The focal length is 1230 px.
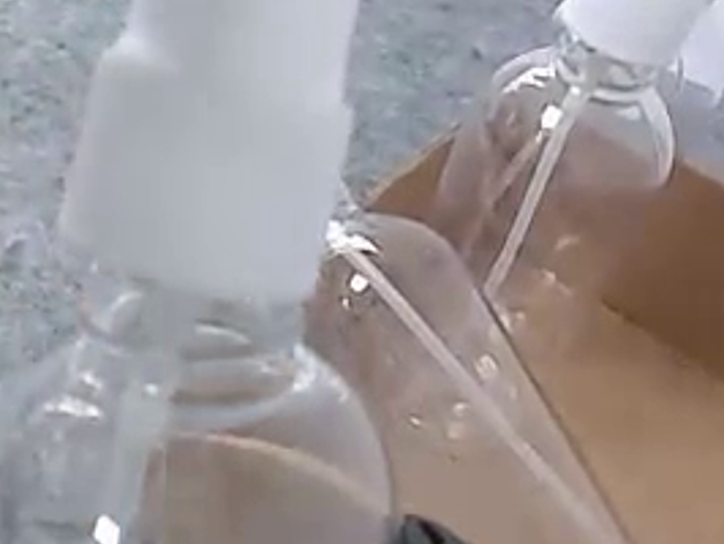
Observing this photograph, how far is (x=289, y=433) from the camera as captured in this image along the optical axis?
122 millimetres

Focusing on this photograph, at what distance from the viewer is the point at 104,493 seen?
0.12m

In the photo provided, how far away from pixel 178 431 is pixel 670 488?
20.7 centimetres

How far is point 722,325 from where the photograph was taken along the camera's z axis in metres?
0.33

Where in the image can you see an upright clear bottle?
(153, 458)

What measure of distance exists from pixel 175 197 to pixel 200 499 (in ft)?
0.10

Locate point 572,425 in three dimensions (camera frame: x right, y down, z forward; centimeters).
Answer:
(5.0, 3.7, 30.7)

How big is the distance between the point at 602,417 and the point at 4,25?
0.657ft

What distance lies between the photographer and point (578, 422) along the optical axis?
1.008 feet

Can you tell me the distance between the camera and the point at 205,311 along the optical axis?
0.373 feet

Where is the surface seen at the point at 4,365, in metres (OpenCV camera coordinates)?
(-0.080, 0.021, 0.269)

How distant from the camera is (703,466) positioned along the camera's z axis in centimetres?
30.9

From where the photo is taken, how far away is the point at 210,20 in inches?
4.10

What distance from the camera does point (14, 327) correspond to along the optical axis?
0.28 metres
